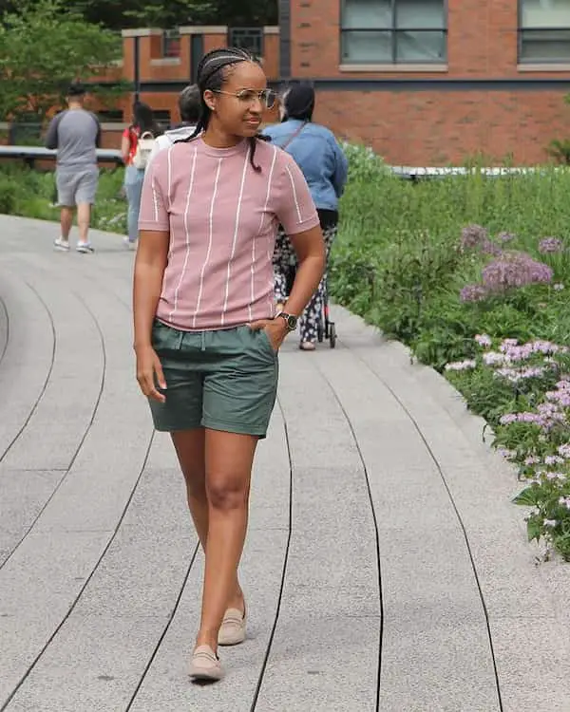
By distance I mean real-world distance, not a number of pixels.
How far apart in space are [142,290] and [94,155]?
45.8ft

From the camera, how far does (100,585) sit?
6473mm

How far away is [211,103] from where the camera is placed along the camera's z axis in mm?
5344

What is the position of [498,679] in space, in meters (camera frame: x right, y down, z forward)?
(0.66, 1.00, 5.32)

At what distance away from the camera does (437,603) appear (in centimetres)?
616

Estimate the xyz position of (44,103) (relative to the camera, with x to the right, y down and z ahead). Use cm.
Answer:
(-514, -540, 3688)

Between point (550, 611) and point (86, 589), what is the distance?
1.71 meters

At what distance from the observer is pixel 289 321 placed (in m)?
5.48

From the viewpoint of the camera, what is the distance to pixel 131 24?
45250 mm

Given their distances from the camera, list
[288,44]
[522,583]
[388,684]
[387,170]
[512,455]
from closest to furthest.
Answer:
[388,684], [522,583], [512,455], [387,170], [288,44]

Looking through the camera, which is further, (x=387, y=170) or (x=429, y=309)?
(x=387, y=170)

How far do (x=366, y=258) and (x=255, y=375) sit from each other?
9.34 meters

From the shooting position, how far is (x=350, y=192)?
62.0ft

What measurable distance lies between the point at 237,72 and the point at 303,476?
3.34 m

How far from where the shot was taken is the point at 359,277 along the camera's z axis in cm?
1455

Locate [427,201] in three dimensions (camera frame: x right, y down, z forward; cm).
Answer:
(139, -151, 1688)

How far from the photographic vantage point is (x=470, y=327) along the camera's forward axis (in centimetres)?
1111

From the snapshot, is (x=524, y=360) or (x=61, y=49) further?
(x=61, y=49)

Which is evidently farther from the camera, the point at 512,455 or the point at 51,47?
the point at 51,47

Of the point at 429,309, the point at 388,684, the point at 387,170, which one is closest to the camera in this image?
the point at 388,684

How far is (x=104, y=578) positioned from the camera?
6566 mm

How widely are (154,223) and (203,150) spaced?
276 millimetres

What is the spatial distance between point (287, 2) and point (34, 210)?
11.0 m
